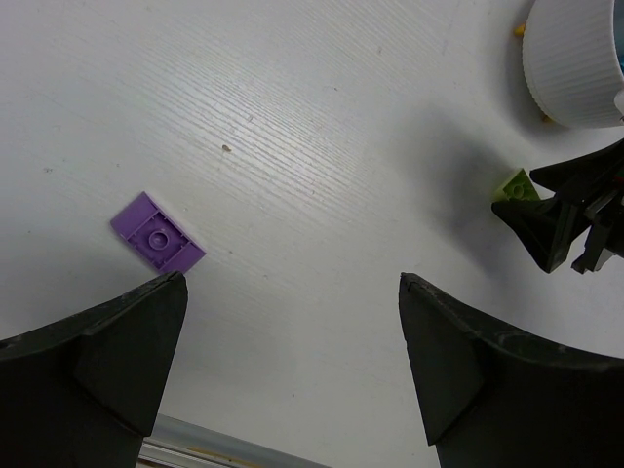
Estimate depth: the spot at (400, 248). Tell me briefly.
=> It's roughly 0.35m from the lens.
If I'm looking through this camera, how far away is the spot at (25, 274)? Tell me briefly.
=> Its depth is about 0.26m.
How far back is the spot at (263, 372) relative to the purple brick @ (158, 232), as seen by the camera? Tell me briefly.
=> My estimate is 0.06m.
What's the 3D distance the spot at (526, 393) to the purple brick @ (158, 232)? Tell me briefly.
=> approx 0.25m
